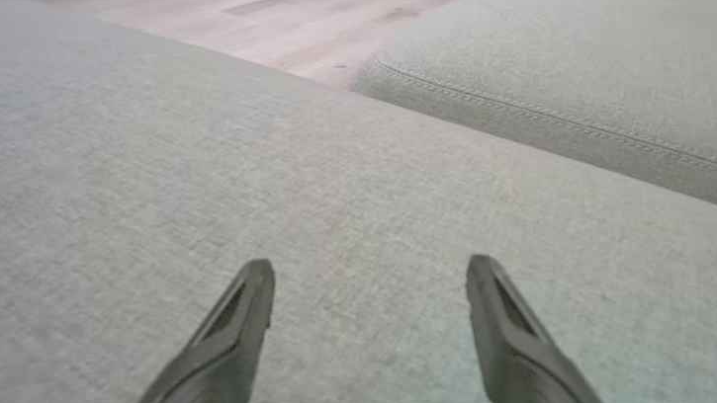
> Who is nearer to the camera, point (318, 59) or point (96, 301)?
Point (96, 301).
> Seen from the camera, which is farther off, point (199, 135) or point (580, 238)?
Point (199, 135).
> Given point (282, 397) and point (254, 172), return the one farther from the camera.
Point (254, 172).
> What depth would a depth sensor at the camera report for point (226, 364), in meters?
0.080 m.
> Report the point-to-point distance between point (226, 364) and point (199, 135). I need it in meters.
0.150 m.
